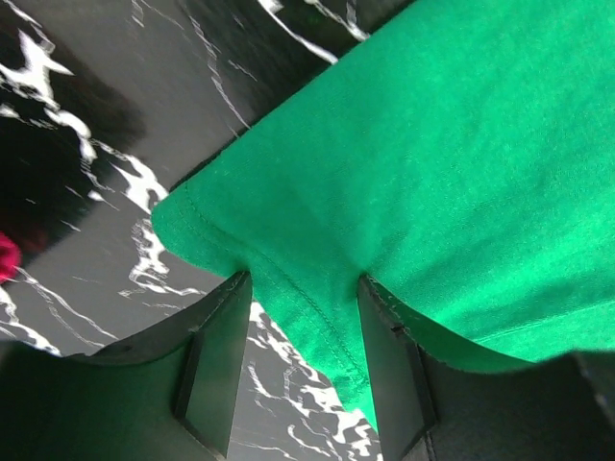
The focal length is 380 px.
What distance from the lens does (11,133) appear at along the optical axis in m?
0.133

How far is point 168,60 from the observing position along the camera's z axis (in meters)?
0.111

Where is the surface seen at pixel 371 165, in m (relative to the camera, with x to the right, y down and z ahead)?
(0.021, -0.023, 0.125)

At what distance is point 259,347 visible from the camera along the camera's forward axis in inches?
7.27

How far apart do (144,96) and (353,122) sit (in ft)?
0.220

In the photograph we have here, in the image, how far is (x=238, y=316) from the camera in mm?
125

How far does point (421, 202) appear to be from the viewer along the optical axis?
0.428 ft

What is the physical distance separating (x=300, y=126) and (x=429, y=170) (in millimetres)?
45

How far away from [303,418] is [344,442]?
0.111 ft

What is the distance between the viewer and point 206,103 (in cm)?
11.8

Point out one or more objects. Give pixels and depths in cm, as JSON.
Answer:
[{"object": "hem", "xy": [316, 317], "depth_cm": 16.8}]

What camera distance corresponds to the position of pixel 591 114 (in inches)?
4.27

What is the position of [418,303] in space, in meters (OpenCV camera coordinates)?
(0.045, 0.029, 0.154)

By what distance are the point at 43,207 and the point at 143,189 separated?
0.048 m

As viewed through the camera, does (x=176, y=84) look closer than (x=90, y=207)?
Yes

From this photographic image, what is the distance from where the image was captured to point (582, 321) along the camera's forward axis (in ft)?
0.509

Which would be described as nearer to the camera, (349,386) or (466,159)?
(466,159)
